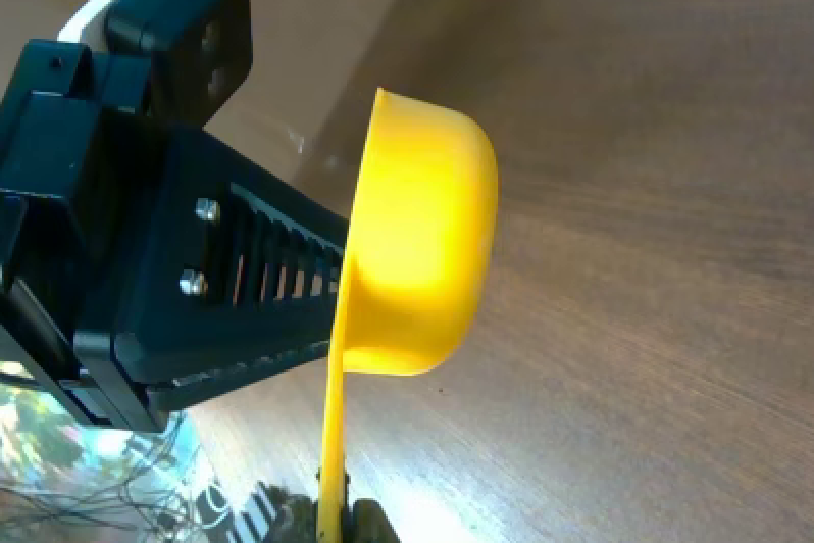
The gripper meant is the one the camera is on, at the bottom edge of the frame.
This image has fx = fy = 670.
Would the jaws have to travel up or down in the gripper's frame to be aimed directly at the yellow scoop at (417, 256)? Up
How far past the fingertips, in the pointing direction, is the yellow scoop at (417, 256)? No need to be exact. Roughly 2 in
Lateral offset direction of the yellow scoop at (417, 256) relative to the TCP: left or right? Right
